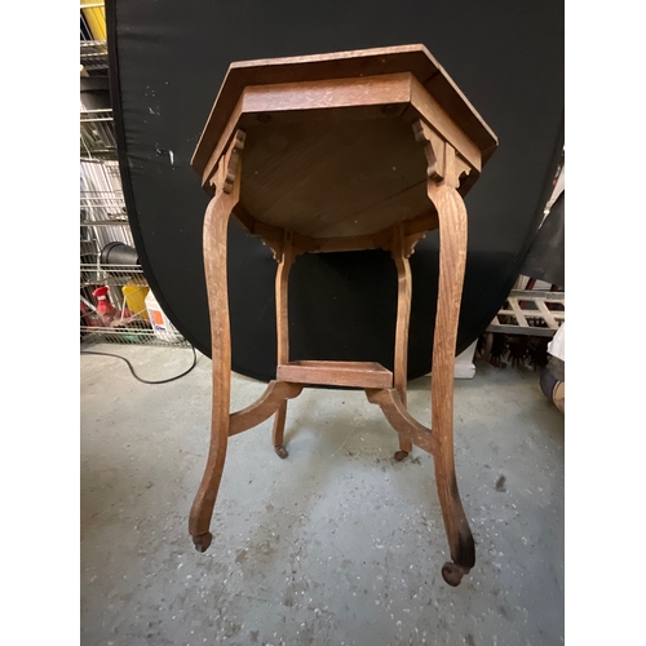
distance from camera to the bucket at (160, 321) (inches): 58
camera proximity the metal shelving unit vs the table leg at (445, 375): table leg
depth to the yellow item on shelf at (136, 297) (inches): 61
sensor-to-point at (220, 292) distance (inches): 23
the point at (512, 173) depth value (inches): 39
